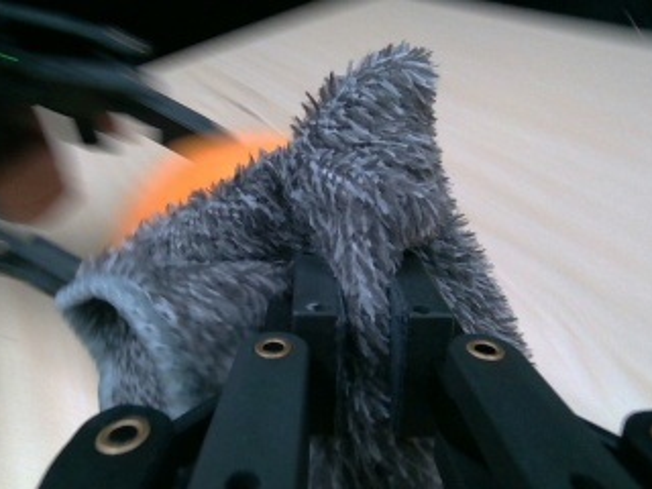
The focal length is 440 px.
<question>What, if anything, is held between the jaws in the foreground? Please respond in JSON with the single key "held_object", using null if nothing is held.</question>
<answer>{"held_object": "grey furry fabric item"}</answer>
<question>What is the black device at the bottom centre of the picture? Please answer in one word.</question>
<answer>Gripper</answer>
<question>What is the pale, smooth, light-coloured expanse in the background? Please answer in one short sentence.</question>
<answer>It appears to be a light wood-toned tabletop or similar flat surface.</answer>
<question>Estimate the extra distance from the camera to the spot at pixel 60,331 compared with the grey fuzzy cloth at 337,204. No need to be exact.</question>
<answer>Around 15cm.</answer>
